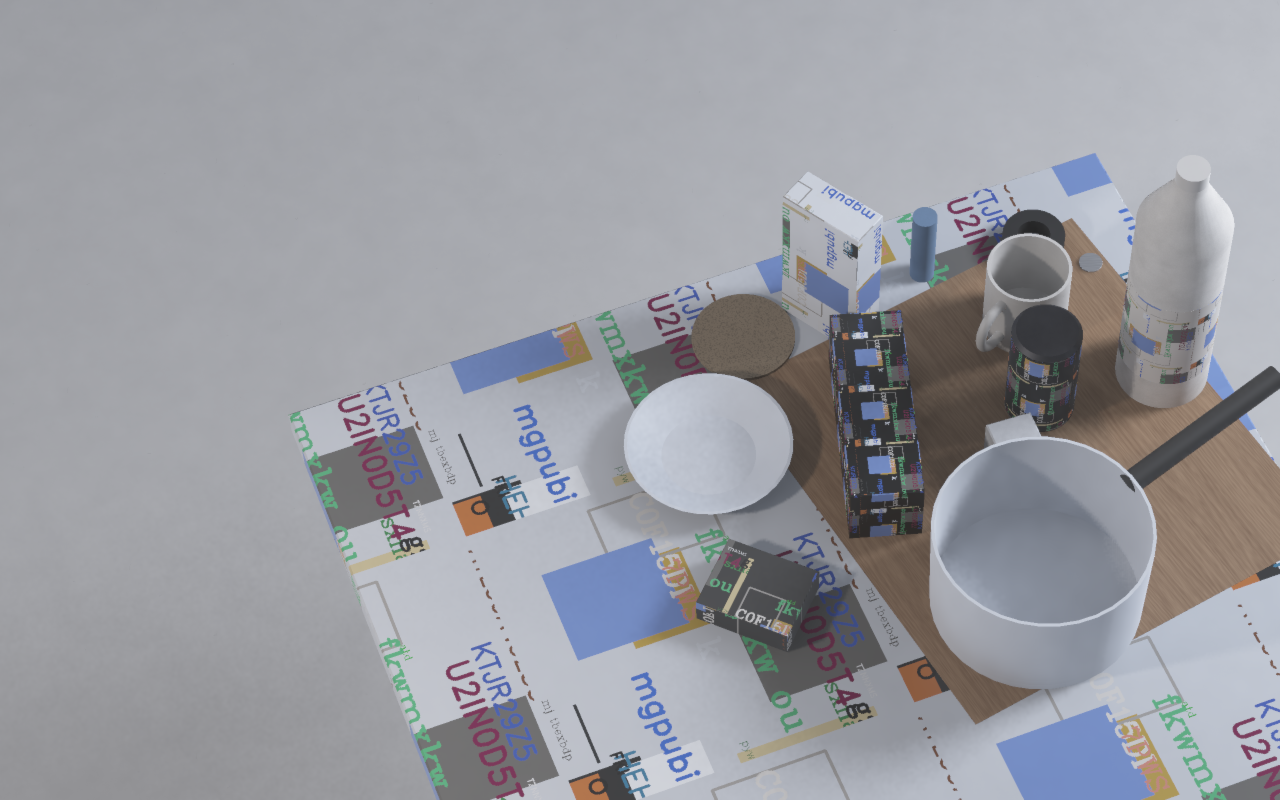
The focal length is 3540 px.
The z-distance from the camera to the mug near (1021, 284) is 3.43 m.
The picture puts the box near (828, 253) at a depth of 3.30 m.
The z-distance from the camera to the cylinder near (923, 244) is 3.40 m.
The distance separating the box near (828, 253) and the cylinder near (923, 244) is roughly 0.13 m.
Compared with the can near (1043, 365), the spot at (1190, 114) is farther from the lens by 1.22 m.
